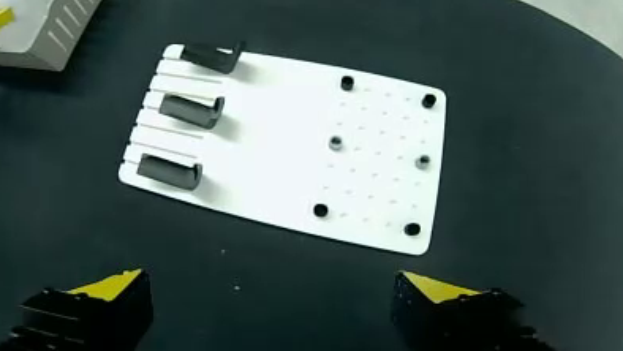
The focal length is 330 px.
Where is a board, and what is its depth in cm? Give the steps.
Pixel: (378, 152)
Opposite edges: (270, 225), (303, 62)
Apparent size = sqrt((303 - 270)^2 + (225 - 62)^2) = 166 px
Real size: about 15.8 cm
Distance from the camera = focal length * real size / apparent size = 330 * 15.8 / 166 = 31.4 cm
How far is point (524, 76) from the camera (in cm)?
29.6
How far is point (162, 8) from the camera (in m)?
0.38
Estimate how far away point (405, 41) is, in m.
0.32
